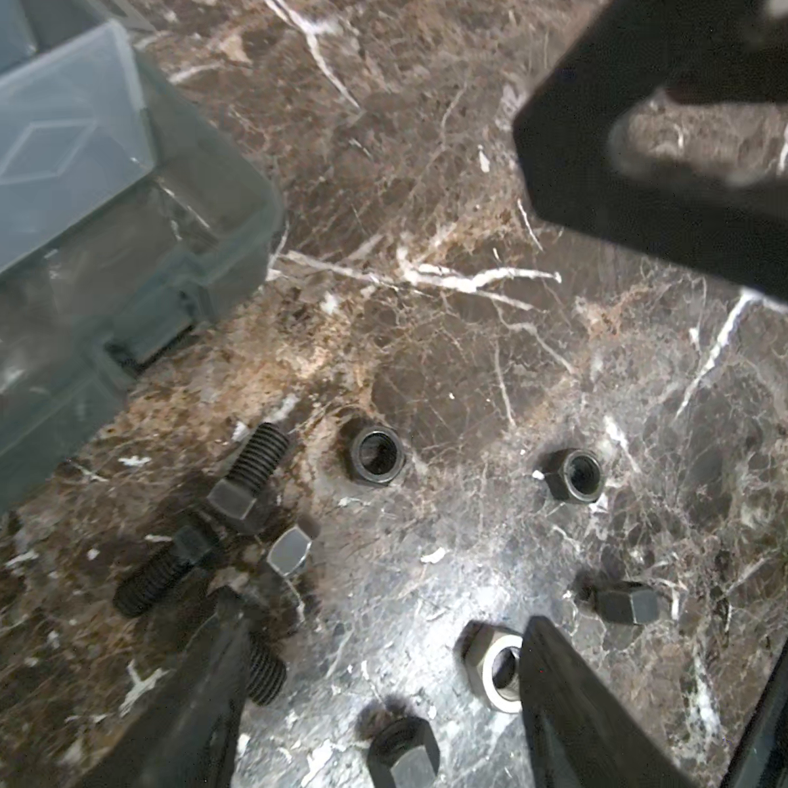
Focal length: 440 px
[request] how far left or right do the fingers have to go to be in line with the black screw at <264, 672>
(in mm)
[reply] left 36 mm
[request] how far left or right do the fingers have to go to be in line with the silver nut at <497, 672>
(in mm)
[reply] right 43 mm
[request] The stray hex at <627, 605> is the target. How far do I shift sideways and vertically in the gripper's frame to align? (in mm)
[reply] right 93 mm, then down 54 mm
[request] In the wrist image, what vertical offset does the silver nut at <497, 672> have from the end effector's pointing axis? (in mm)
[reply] down 73 mm
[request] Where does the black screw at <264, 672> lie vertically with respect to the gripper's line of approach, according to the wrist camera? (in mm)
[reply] down 46 mm
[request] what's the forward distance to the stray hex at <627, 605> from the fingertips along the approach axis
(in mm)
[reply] 52 mm
